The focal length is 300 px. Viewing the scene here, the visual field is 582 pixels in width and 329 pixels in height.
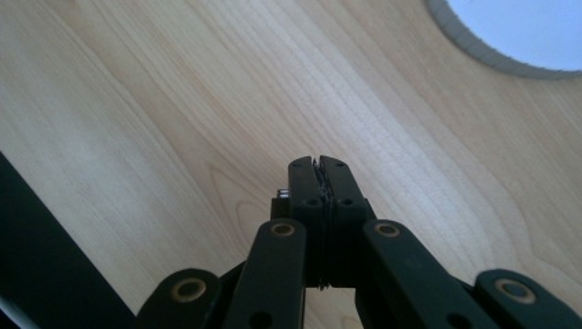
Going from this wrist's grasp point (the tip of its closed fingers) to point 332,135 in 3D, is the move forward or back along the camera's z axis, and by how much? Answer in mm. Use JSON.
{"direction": "forward", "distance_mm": 78}

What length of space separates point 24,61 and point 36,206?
9.5 centimetres

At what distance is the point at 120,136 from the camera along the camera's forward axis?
19.2cm

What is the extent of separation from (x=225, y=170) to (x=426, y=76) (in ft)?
0.463

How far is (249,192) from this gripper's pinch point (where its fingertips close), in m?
0.087

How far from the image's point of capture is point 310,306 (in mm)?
191

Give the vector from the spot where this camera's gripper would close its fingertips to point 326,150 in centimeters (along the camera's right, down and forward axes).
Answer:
(1.4, -1.6, 7.8)

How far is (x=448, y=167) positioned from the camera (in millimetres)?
189

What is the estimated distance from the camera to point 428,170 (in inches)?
7.45

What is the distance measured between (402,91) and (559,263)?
148mm

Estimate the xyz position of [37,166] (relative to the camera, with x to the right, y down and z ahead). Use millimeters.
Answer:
(-165, 2, 194)

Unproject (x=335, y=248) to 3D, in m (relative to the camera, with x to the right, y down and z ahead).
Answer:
(0.012, 0.023, 0.080)

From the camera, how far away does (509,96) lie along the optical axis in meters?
0.188

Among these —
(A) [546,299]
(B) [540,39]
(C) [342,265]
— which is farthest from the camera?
(B) [540,39]

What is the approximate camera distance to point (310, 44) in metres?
0.190

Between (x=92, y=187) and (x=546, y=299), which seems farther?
(x=92, y=187)

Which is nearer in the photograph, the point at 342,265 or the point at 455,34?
the point at 342,265

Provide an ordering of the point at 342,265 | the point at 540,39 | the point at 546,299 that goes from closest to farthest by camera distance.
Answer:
1. the point at 546,299
2. the point at 342,265
3. the point at 540,39

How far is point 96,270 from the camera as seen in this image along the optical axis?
0.193 m

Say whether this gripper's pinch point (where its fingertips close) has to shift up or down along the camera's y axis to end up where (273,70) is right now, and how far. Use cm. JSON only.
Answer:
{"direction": "up", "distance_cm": 6.6}

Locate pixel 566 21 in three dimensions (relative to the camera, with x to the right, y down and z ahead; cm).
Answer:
(16.1, -8.4, 17.4)

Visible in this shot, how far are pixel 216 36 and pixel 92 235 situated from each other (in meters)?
0.152

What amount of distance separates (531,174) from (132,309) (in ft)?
0.891

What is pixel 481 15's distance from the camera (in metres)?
0.175

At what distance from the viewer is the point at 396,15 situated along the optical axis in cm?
18.9

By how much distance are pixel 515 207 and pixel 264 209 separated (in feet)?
0.525
